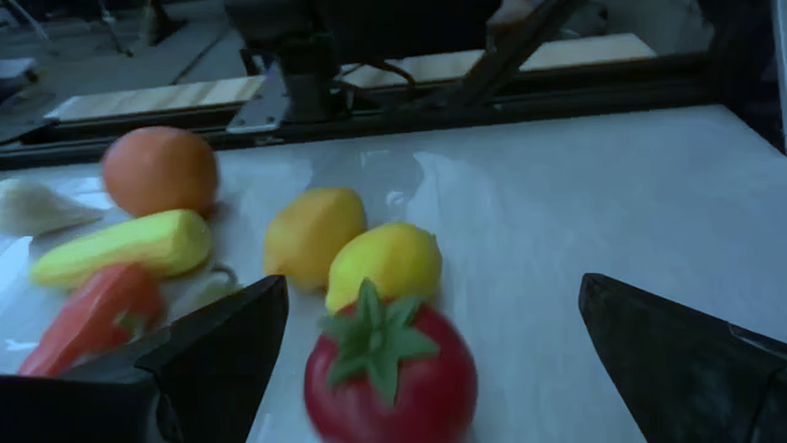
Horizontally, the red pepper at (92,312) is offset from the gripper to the left.
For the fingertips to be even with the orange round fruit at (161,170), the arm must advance 166 mm.
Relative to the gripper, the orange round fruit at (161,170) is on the left.
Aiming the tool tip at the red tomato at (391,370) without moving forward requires 12 mm to the left and 35 mm down.
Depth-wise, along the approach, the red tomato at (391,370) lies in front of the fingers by 11 mm.
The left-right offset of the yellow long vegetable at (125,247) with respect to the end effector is 179 mm to the left.
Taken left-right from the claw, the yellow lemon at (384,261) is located 17 mm to the left.
